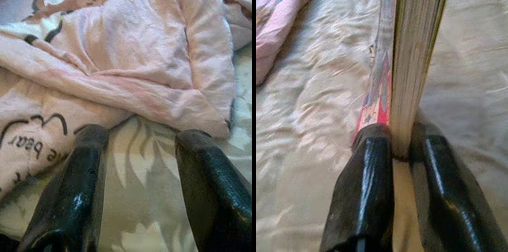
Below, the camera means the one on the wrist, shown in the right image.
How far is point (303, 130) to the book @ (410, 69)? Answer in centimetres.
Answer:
Best guess: 28 cm.
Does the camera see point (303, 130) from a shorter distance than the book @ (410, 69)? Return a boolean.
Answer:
False
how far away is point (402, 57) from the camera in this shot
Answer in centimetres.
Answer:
Approximately 7 cm.
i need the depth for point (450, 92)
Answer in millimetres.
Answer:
Estimated at 308 mm.
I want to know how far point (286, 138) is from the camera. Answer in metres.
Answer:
Around 0.32 m.
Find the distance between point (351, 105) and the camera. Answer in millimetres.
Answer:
The depth is 326 mm.
